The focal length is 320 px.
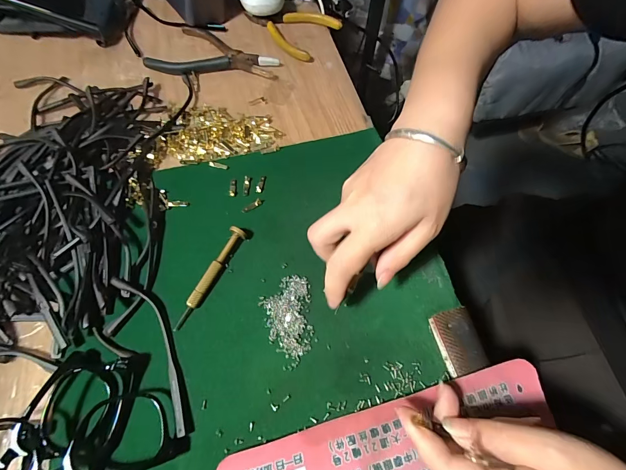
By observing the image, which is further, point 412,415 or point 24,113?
point 24,113

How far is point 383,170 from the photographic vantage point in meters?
0.206

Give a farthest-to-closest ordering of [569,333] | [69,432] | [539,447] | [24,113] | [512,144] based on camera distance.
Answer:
[512,144] → [24,113] → [569,333] → [69,432] → [539,447]

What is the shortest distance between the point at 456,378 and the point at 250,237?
19.8 cm

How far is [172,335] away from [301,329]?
0.334 ft

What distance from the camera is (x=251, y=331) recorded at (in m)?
0.255

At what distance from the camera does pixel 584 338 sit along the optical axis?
0.918ft

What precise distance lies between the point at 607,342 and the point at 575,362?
2.9cm

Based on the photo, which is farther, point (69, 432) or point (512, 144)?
point (512, 144)

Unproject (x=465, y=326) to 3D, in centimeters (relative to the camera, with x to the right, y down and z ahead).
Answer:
(12.0, 7.2, 25.4)

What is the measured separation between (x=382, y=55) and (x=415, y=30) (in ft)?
0.468

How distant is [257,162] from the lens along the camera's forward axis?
12.76 inches

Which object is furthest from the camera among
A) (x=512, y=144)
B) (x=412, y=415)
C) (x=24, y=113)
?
(x=512, y=144)

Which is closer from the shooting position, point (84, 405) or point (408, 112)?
point (408, 112)

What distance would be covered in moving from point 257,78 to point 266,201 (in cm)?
17.0

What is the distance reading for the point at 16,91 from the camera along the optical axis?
365 mm

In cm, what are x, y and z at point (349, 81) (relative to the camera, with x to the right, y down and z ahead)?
(4.3, -17.9, 37.7)

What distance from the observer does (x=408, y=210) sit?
19.8 cm

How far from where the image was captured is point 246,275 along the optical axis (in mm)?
275

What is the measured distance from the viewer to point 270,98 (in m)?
0.366

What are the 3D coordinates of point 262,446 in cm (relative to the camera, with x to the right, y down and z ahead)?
(-3.4, 14.2, 21.7)

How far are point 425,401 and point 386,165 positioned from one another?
16.6 cm

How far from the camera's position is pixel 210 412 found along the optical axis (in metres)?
0.231
